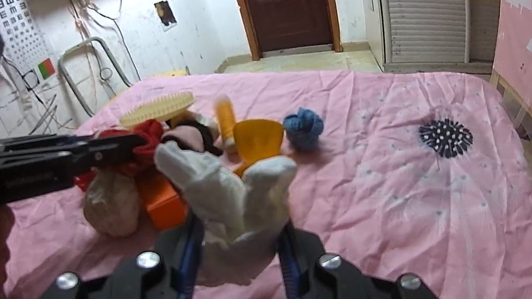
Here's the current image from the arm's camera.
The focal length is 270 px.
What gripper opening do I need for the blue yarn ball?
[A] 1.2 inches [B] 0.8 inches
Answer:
A
